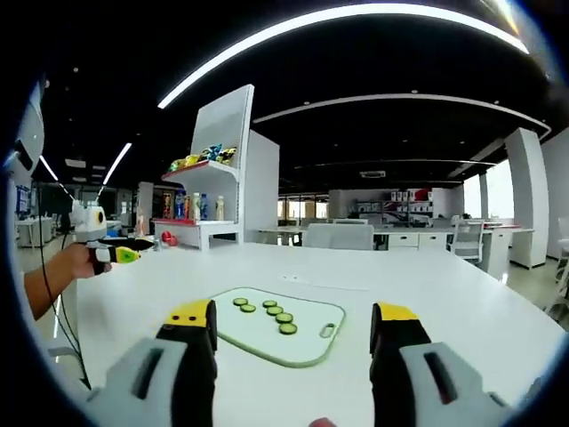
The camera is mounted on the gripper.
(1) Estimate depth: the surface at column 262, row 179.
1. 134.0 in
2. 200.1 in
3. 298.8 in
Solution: 1. 134.0 in
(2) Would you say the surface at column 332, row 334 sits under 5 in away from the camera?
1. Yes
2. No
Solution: 2. No
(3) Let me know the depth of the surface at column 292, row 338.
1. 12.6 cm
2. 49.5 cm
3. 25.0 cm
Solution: 3. 25.0 cm
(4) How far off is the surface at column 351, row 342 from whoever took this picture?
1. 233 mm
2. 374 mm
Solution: 1. 233 mm
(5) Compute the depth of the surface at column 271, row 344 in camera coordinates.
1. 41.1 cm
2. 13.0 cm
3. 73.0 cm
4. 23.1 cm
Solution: 4. 23.1 cm
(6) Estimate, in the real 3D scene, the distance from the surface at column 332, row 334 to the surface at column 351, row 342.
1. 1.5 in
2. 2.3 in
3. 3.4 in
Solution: 1. 1.5 in
